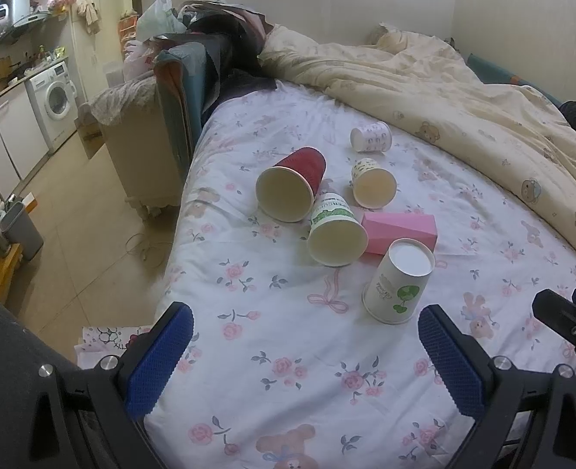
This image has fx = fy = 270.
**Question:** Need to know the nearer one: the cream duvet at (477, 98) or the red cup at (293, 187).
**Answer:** red cup

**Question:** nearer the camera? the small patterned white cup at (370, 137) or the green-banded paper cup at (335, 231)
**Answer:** green-banded paper cup

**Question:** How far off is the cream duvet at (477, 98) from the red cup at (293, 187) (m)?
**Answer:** 0.898

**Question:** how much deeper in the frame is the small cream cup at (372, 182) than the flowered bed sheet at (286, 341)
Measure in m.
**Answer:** 0.130

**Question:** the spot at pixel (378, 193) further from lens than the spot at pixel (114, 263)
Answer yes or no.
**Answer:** no

